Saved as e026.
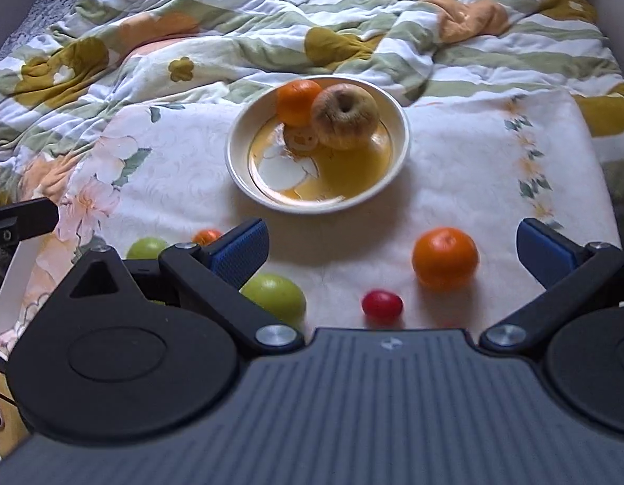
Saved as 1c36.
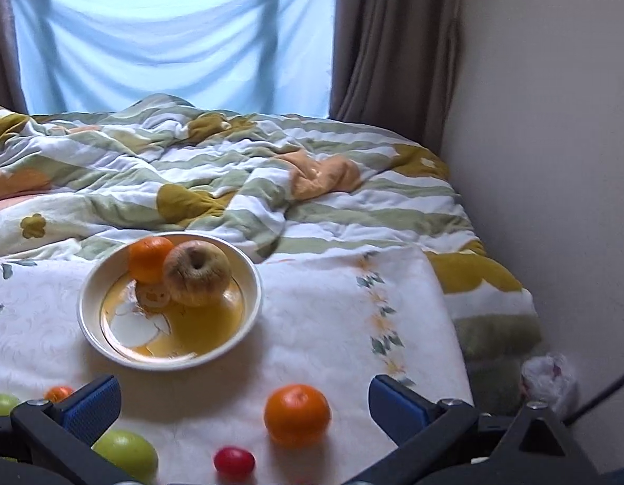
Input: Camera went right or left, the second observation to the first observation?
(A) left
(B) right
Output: A
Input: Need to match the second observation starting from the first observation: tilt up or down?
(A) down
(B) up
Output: B
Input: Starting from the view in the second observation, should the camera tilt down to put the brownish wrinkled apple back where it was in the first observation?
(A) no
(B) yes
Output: B
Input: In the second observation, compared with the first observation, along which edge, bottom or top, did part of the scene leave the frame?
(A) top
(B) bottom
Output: B
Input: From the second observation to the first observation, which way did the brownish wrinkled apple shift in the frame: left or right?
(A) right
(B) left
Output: A
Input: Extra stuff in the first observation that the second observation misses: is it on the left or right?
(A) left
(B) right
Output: A
